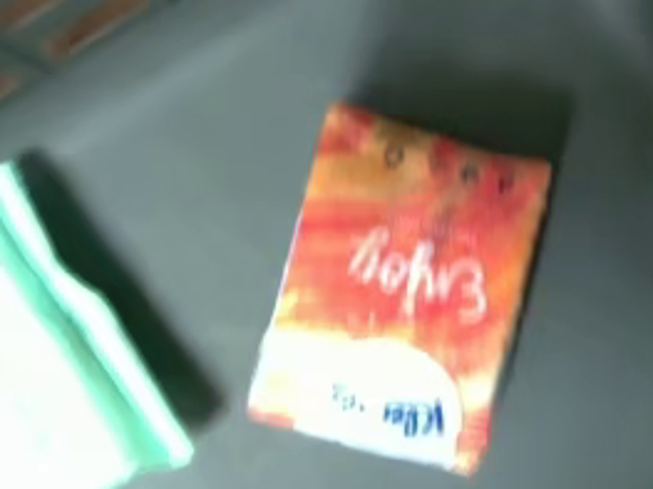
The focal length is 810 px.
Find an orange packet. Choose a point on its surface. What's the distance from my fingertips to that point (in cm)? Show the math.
Where the fingertips would meet: at (306, 450), depth: about 9.5 cm
Orange packet: at (388, 338), depth: about 17.8 cm
Ahead = object depth - fingertip depth = 17.8 - 9.5 = 8.3 cm
Right of the fingertips: about 1.7 cm
Down from the fingertips: about 0.5 cm
Straight-line distance = sqrt(ahead^2 + right^2 + down^2) = sqrt(8.3^2 + 1.7^2 + 0.5^2) = 8.5 cm
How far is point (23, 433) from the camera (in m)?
0.198
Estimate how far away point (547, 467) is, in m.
0.199
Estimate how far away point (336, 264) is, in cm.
18.1
